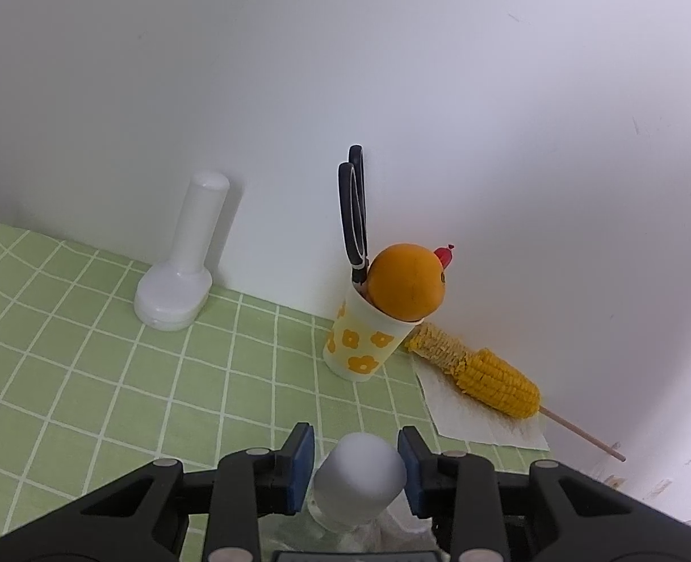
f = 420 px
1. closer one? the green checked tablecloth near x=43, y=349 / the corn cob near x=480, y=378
Pretty sure it's the green checked tablecloth.
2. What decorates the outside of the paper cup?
It has orange-yellow flower shapes on a pale background.
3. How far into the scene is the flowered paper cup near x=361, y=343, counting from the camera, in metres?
The depth is 0.352 meters.
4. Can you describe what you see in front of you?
Your gripper's jaws are around a rounded white object in the foreground. Beyond it, a cup holds an orange ball-like item and something with black handles, with a partly eaten corn cob on a stick to the right and a white object with a wide base to the left. A plain pale wall rises behind them.
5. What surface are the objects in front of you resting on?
A green cloth with white grid lines
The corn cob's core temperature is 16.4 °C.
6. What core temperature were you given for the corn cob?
16.4 °C
